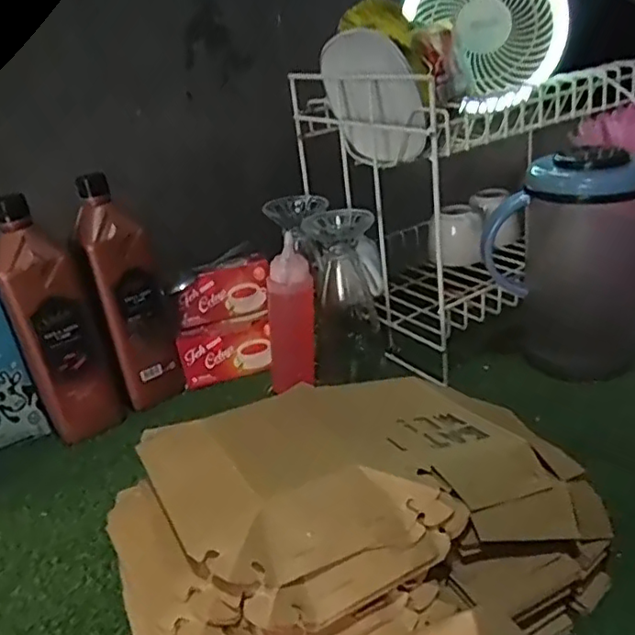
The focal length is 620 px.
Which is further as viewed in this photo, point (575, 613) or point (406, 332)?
point (406, 332)

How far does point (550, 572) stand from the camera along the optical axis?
40.5cm

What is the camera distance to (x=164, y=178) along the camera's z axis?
173.2cm

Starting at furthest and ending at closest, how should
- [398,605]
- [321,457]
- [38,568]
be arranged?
1. [38,568]
2. [321,457]
3. [398,605]

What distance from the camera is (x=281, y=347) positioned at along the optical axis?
2.280 ft

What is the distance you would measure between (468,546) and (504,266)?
0.510 m

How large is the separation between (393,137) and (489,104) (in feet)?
0.478

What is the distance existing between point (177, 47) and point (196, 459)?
5.824ft

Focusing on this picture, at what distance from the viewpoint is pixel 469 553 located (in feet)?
1.283

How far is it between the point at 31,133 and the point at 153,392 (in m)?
1.361

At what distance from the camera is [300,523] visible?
36.8 cm

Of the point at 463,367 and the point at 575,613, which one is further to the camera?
the point at 463,367

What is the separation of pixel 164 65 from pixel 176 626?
191.9 centimetres

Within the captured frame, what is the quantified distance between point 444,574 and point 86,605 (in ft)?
0.908

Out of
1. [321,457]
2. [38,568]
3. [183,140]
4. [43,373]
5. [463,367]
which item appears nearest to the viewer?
[321,457]

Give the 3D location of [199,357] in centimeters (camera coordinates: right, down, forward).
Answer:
(-14.0, 4.8, 74.1)

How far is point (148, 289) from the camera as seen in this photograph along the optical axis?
0.694 meters

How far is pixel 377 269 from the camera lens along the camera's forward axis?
2.534ft

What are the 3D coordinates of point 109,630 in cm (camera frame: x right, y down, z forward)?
(-15.1, 22.8, 45.3)

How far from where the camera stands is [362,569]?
0.358m

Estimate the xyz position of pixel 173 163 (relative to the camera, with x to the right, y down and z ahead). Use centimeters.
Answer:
(-39.0, -41.7, 169.0)

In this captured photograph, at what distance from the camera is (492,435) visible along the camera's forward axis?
1.530 ft

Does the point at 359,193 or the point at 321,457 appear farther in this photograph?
the point at 359,193
